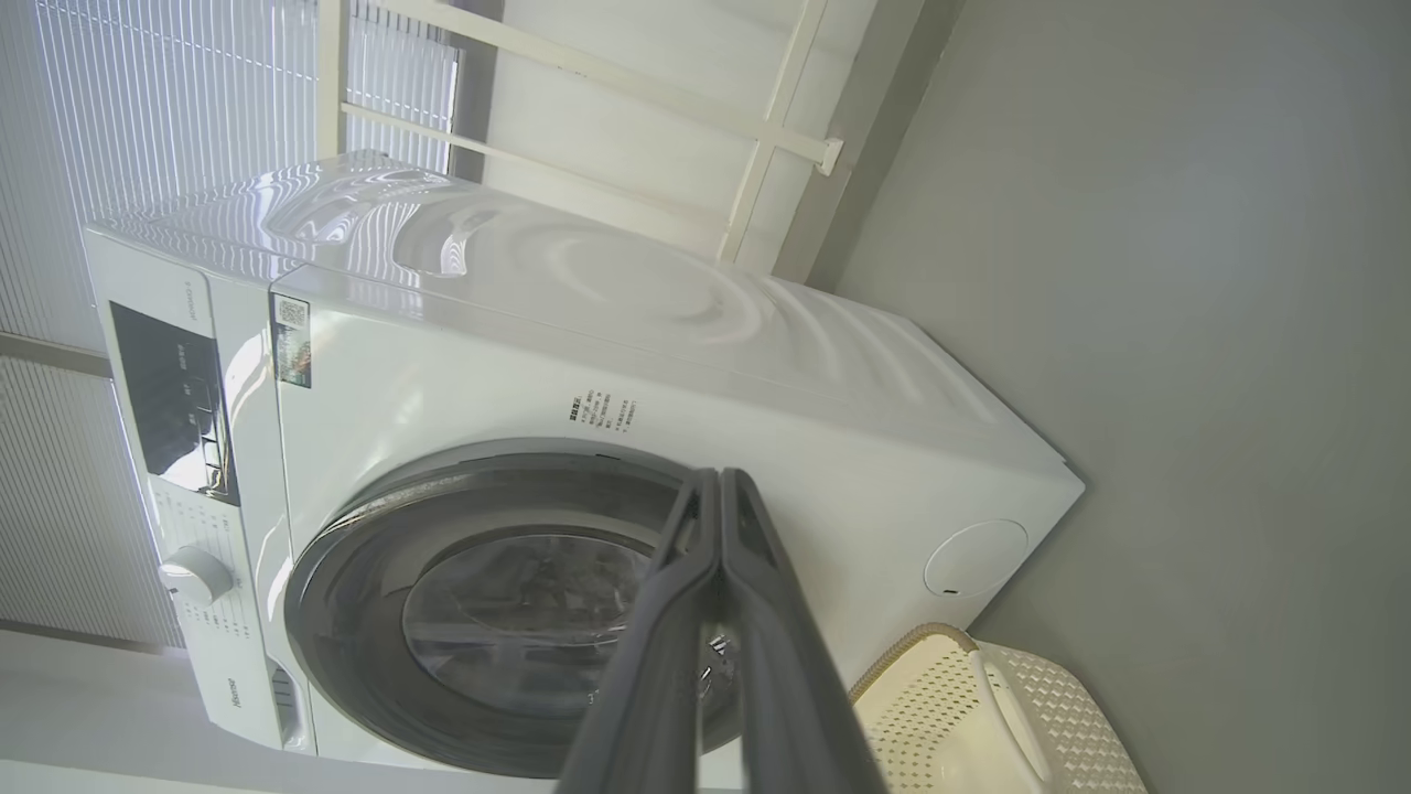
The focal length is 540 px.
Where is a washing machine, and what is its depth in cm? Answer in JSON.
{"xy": [438, 373], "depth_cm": 37.6}
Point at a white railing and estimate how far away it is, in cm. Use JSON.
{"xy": [712, 111], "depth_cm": 101.2}
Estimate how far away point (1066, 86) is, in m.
0.635
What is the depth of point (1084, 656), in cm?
46.2
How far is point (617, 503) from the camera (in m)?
0.406
